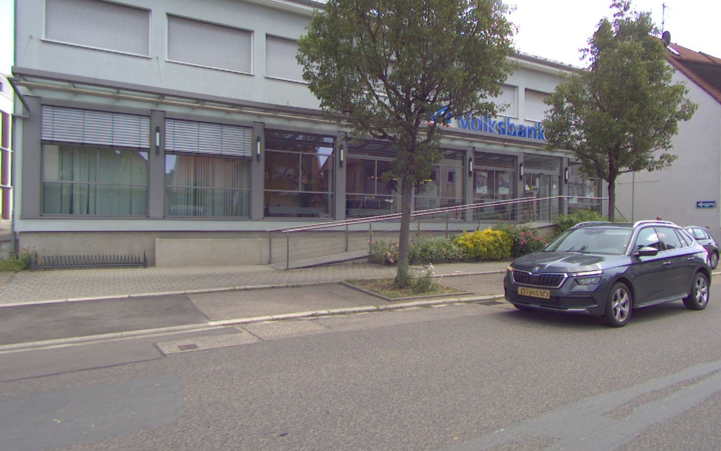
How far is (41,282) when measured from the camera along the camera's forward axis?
28.1 feet

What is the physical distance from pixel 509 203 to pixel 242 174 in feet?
39.2

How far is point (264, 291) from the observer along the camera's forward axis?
884 cm

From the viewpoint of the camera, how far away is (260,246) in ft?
43.6

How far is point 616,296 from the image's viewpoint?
684cm

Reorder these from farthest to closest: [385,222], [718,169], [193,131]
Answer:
1. [718,169]
2. [385,222]
3. [193,131]

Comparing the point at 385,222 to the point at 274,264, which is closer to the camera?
the point at 274,264

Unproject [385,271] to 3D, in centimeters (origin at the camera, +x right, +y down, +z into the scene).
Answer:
(63, 115, 1150)

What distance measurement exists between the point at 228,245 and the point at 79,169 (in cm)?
440

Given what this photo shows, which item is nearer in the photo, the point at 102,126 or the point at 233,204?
the point at 102,126

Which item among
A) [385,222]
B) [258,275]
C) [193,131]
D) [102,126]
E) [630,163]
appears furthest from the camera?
[385,222]

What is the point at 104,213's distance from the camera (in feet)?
37.7

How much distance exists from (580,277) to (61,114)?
40.4 ft

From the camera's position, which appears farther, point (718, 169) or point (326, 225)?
point (718, 169)

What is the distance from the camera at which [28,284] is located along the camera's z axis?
27.4 feet

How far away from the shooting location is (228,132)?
13128mm

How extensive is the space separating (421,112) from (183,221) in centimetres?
753

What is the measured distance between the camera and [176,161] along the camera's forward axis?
507 inches

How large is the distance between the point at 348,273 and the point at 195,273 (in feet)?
11.9

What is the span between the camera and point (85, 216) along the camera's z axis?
11352 mm

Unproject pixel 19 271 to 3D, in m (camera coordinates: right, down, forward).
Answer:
(-7.79, 1.00, 9.73)

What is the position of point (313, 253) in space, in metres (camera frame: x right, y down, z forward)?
(-1.48, 0.84, 13.91)

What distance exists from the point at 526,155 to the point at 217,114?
1487 centimetres
